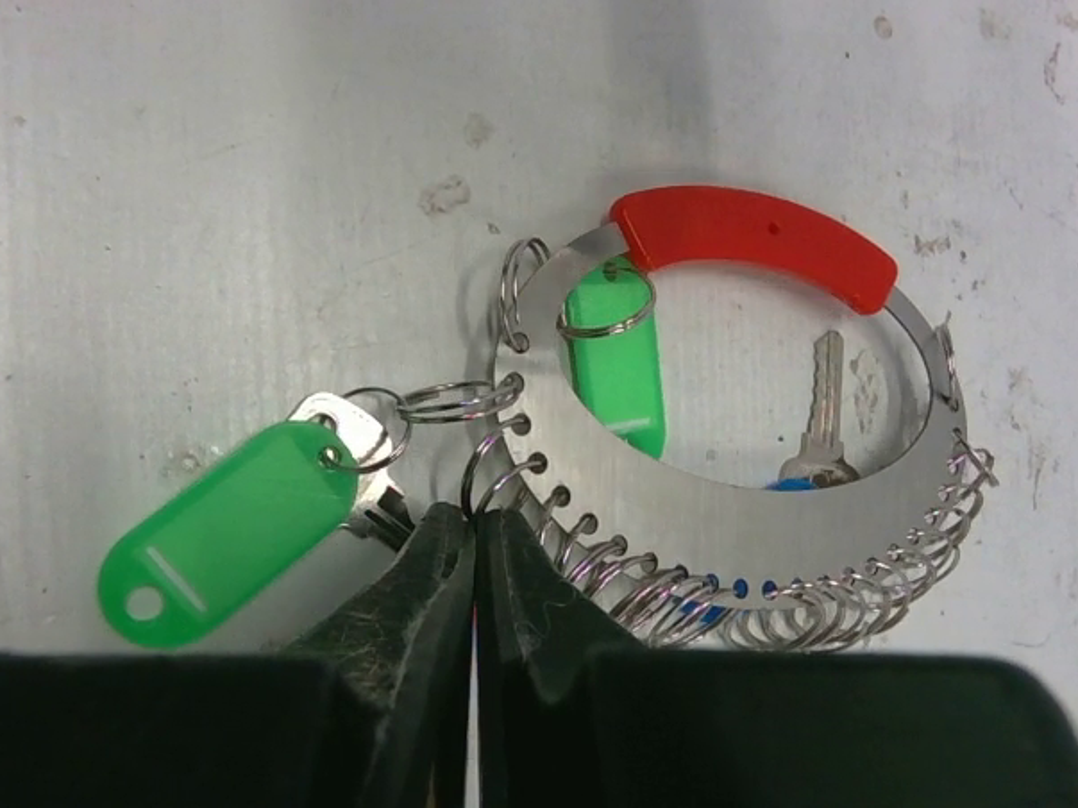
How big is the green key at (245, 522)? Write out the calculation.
True size ≈ 4.9 cm
Opposite edges: (113, 625), (343, 446)
Size in pixels = √((343 − 113)² + (625 − 446)²) = 291 px
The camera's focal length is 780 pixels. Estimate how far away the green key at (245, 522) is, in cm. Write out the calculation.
Depth = focal length × true size / size in pixels = 780 × 4.9 / 291 = 13.1 cm
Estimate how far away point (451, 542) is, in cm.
12.2
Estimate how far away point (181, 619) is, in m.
0.133
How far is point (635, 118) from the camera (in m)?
0.178
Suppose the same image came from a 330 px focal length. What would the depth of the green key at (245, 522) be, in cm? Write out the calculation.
Depth = focal length × true size / size in pixels = 330 × 4.9 / 291 = 5.6 cm
